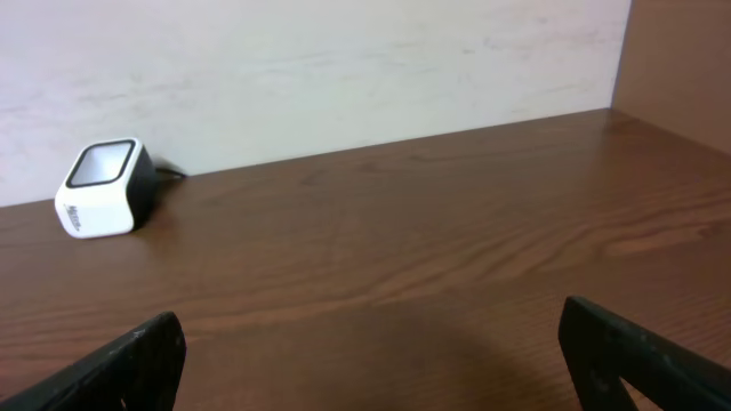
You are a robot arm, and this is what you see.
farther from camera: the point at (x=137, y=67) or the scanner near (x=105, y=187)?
the point at (x=137, y=67)
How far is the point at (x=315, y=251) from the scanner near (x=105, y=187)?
26.8 cm
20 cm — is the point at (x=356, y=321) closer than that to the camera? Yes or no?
no
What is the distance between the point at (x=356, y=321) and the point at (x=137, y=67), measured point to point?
46.0 cm
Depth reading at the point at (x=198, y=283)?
36.3 cm
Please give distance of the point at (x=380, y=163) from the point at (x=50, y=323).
41.7 cm
